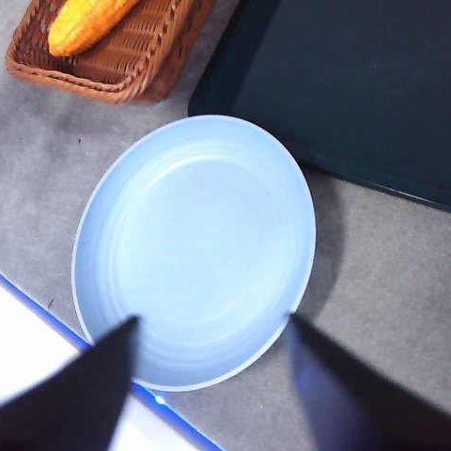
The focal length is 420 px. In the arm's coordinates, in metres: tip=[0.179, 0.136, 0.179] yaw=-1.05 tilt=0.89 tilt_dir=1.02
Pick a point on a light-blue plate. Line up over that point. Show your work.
Light-blue plate: at (195, 240)
Going straight down, the gripper lands at: (346, 361)
Offset right in the image ≈ -0.102 m
Offset up in the image ≈ 0.090 m
Image right, in the arm's axes = (cos(yaw), sin(yaw)) = (cos(-1.05), sin(-1.05)) = (0.498, -0.867)
Image up, in the arm's axes = (-sin(yaw), cos(yaw)) = (0.867, 0.498)
Move = offset right * image right + offset up * image up = -0.102 * (0.498, -0.867) + 0.090 * (0.867, 0.498) = (0.027, 0.133) m
Target = tip + move = (0.179, 0.136) + (0.027, 0.133) = (0.206, 0.269) m
Length of the move = sqrt(0.027^2 + 0.133^2) = 0.136 m
Lined up already (within 0.02 m)? 0.136 >= 0.02, so no
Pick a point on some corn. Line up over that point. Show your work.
Corn: at (85, 21)
Going straight down, the gripper lands at: (346, 361)
Offset right in the image ≈ -0.195 m
Offset up in the image ≈ 0.308 m
Image right, in the arm's axes = (cos(yaw), sin(yaw)) = (cos(-1.05), sin(-1.05)) = (0.498, -0.867)
Image up, in the arm's axes = (-sin(yaw), cos(yaw)) = (0.867, 0.498)
Move = offset right * image right + offset up * image up = -0.195 * (0.498, -0.867) + 0.308 * (0.867, 0.498) = (0.170, 0.322) m
Target = tip + move = (0.179, 0.136) + (0.170, 0.322) = (0.349, 0.458) m
Length of the move = sqrt(0.170^2 + 0.322^2) = 0.364 m
Lined up already (within 0.02 m)? 0.364 >= 0.02, so no
